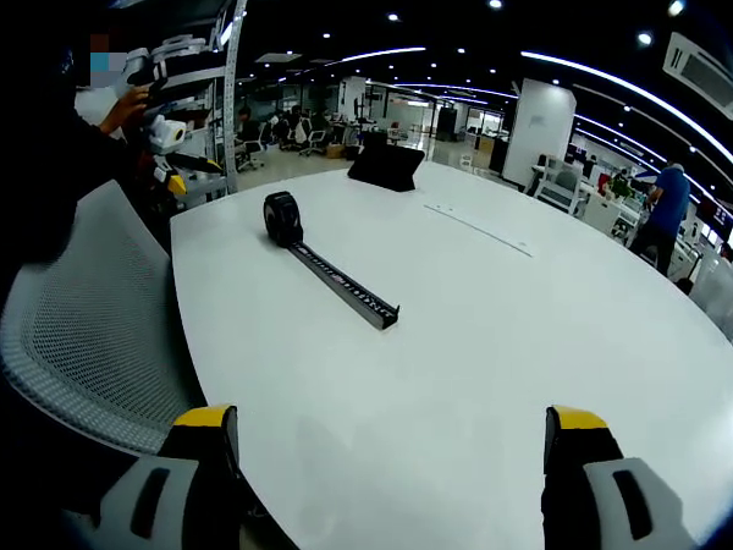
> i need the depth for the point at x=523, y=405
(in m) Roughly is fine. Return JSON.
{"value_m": 0.21}
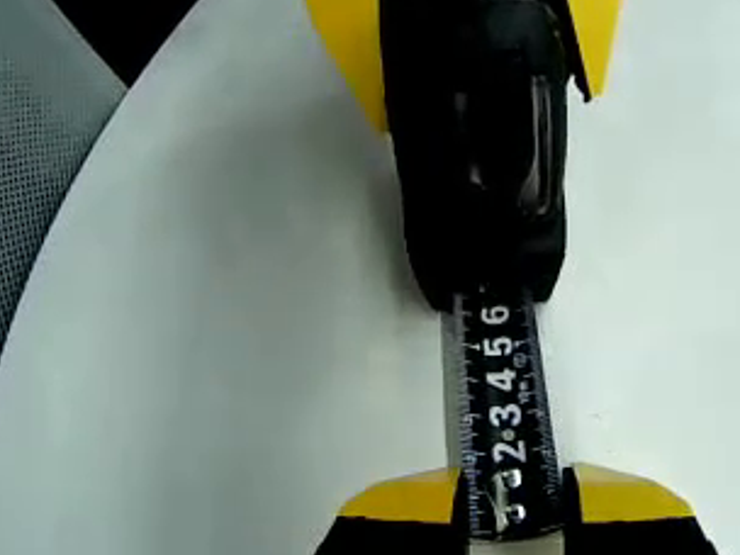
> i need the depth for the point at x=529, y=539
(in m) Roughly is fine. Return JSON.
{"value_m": 0.11}
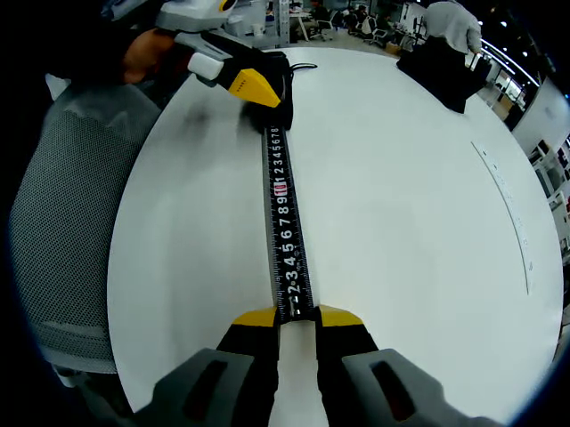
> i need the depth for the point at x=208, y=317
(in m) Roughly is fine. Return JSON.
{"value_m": 0.12}
